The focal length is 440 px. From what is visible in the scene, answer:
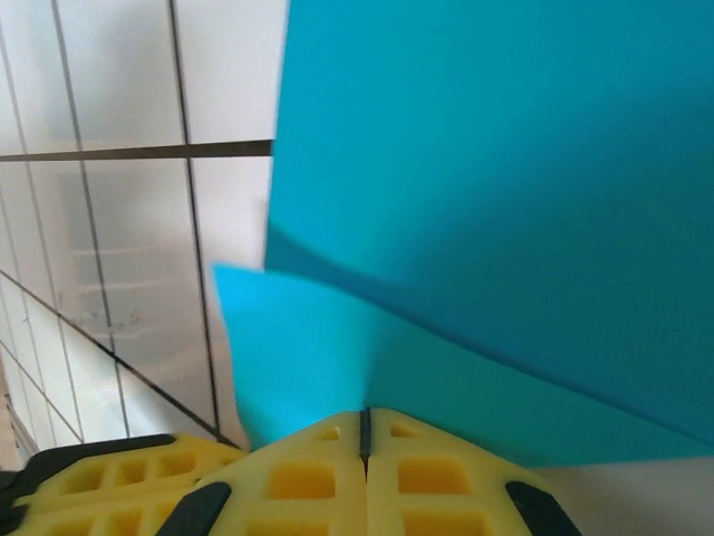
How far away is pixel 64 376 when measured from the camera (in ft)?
1.039

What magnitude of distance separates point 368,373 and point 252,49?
8.1cm

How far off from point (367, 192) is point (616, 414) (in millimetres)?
57

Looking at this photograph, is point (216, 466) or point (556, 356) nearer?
point (556, 356)

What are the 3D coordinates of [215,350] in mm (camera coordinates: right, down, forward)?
(-48, 26, 149)

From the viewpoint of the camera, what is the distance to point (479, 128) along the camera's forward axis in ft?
0.231

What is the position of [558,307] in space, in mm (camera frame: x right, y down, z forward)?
(31, 5, 68)

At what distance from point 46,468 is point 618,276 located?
0.152m

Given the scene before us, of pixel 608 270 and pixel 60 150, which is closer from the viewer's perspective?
pixel 608 270

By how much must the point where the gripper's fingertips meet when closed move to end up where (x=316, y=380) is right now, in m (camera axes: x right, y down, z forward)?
(-0.012, -0.008, 0.014)

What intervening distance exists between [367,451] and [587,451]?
0.114 feet

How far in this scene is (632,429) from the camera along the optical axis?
0.064m

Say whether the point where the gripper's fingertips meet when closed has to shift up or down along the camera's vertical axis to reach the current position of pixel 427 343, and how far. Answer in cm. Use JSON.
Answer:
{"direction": "up", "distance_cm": 2.1}

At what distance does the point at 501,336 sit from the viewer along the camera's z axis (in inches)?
2.93

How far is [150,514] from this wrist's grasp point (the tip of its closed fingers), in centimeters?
6.3

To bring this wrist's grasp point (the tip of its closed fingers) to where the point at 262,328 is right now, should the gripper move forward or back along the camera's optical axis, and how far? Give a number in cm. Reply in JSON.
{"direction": "forward", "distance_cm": 2.2}

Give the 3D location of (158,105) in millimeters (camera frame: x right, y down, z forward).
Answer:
(-64, -54, 141)

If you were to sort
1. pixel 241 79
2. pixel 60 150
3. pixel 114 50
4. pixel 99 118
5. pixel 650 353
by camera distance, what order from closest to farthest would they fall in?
pixel 650 353
pixel 241 79
pixel 114 50
pixel 99 118
pixel 60 150

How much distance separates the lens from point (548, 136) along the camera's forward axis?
0.064m

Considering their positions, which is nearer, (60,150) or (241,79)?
(241,79)

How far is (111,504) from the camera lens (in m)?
0.114

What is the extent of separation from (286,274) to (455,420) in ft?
0.172

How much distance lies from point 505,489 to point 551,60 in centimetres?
6.1

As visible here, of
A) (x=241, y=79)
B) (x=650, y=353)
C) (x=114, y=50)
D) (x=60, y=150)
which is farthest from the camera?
(x=60, y=150)

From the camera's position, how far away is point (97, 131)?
7.12 inches

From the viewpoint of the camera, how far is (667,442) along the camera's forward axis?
0.203ft

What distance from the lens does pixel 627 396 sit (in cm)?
6.4
